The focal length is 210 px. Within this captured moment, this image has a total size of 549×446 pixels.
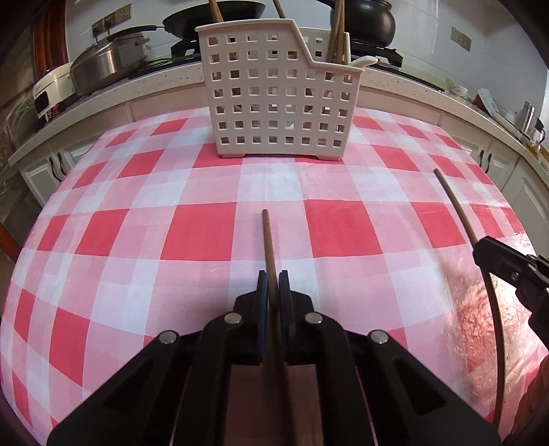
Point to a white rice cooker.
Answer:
(50, 93)

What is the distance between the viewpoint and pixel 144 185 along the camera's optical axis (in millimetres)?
199

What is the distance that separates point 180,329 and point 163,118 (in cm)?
39.2

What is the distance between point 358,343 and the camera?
0.070 meters

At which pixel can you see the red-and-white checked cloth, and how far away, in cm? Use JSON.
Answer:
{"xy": [193, 237], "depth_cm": 15.5}

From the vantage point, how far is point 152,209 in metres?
0.174

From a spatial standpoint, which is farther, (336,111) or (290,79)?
(336,111)

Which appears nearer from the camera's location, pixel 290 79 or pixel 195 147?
pixel 290 79

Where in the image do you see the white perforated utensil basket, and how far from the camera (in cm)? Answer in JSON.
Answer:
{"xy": [277, 103], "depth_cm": 17.3}

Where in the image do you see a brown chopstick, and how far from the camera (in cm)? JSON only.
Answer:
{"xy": [268, 240], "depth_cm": 15.0}

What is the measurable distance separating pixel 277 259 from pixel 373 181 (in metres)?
0.135

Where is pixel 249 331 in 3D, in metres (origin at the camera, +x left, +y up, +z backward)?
(0.010, -0.042, -0.076)

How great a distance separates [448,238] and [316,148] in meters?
0.165

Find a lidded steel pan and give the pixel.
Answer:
(103,61)

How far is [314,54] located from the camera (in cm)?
18.4

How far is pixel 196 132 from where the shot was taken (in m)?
0.276

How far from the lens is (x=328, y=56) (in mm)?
182

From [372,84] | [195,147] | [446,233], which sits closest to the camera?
[446,233]

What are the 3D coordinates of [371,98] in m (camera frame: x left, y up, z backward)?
(-0.198, 0.257, -0.341)

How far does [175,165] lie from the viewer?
220 mm

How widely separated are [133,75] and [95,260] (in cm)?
45.5

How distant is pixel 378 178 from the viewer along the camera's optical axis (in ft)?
0.667
